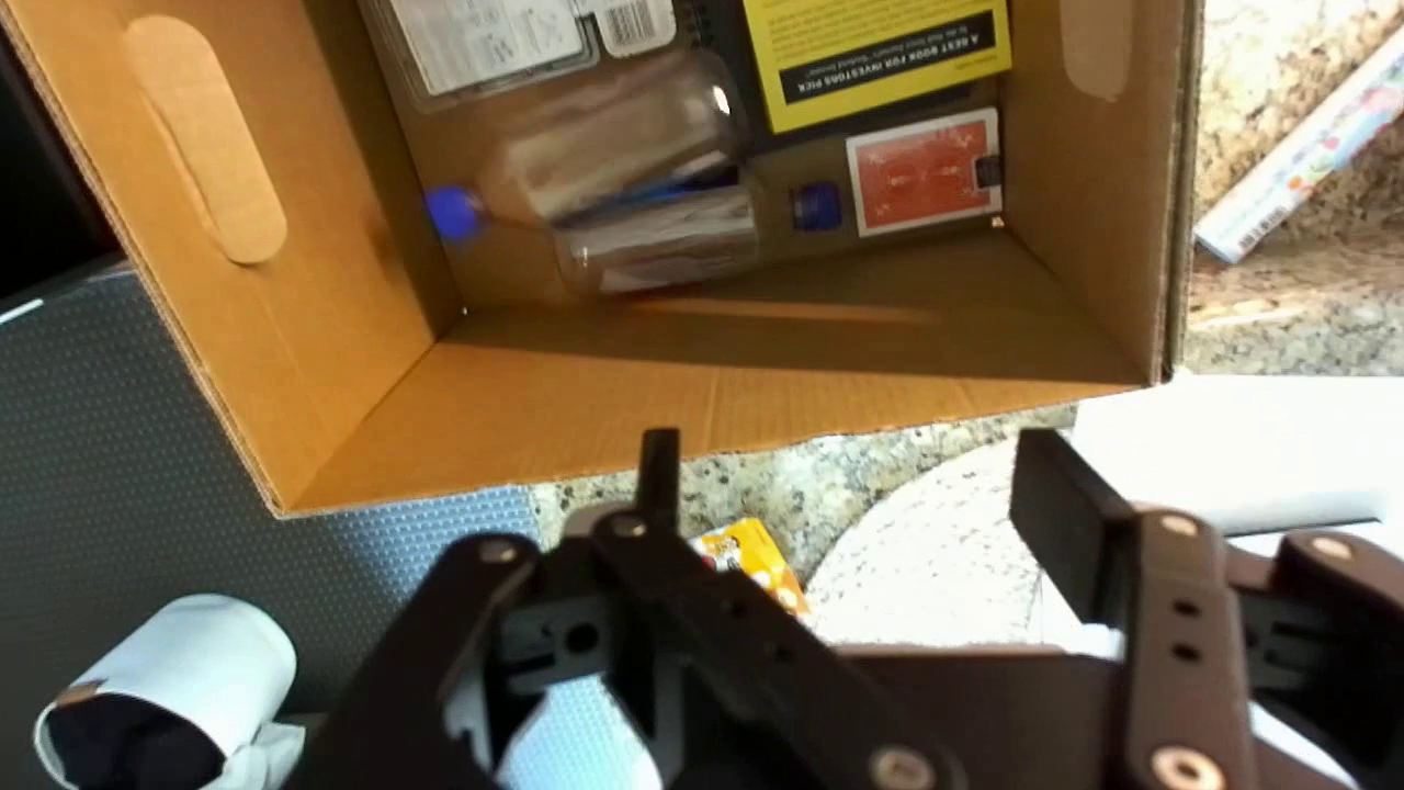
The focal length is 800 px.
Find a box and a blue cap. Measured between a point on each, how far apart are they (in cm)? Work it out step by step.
Box: pixel (397, 391), depth ≈ 48.8 cm
Blue cap: pixel (451, 204), depth ≈ 55.3 cm
Difference across the image ≈ 12.9 cm
Depth difference = 55.3 - 48.8 = 6.5 cm
Straight-line distance = √(difference across the image² + depth difference²) = √(12.9² + 6.5²) = 14.4 cm
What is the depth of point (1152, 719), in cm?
7.5
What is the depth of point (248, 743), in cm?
190.6
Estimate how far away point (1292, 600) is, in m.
0.113
